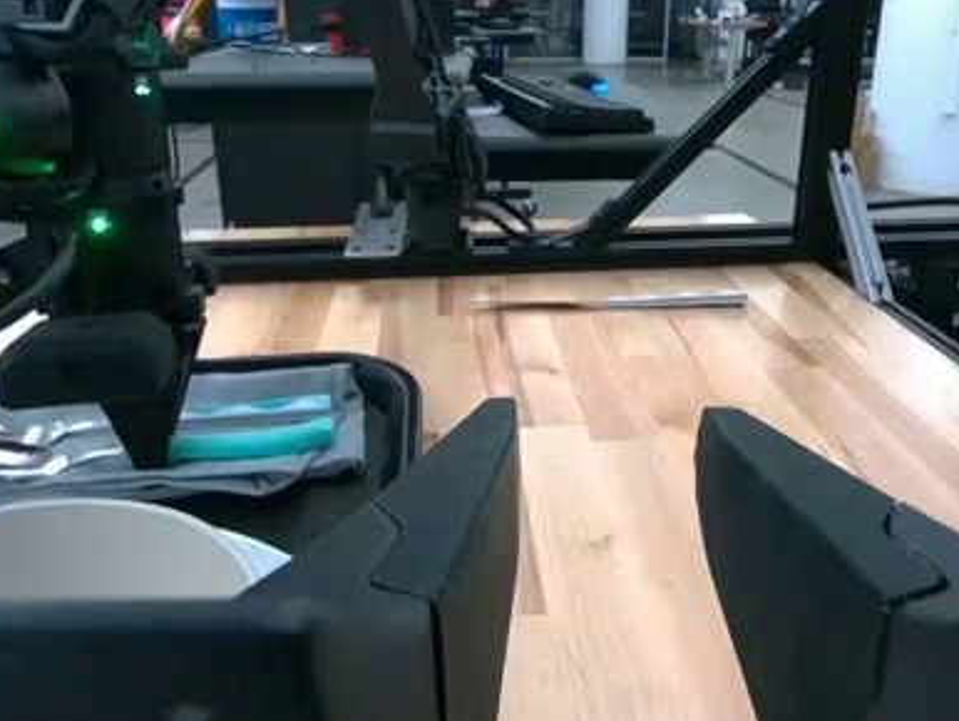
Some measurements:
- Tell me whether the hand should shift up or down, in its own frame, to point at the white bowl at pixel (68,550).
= down
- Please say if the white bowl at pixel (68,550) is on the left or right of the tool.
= left
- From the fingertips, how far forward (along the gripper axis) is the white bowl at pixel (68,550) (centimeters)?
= 13.4
